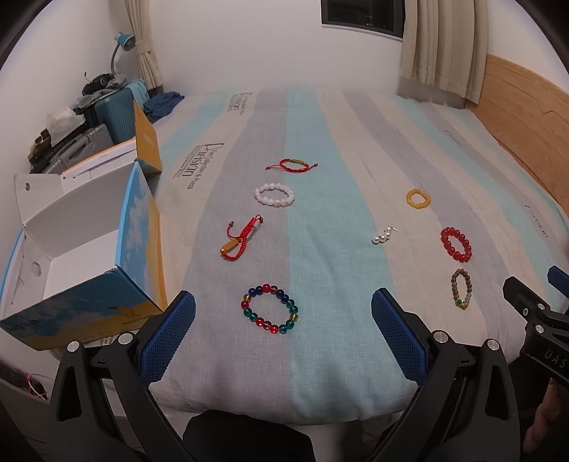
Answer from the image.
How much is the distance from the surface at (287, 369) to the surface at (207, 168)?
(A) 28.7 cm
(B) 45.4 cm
(B) 45.4 cm
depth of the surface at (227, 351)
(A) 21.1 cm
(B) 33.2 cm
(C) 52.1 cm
(A) 21.1 cm
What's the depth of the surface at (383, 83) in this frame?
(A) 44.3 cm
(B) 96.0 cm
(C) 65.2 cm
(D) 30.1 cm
(B) 96.0 cm
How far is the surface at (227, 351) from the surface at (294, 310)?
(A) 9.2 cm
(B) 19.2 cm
(A) 9.2 cm
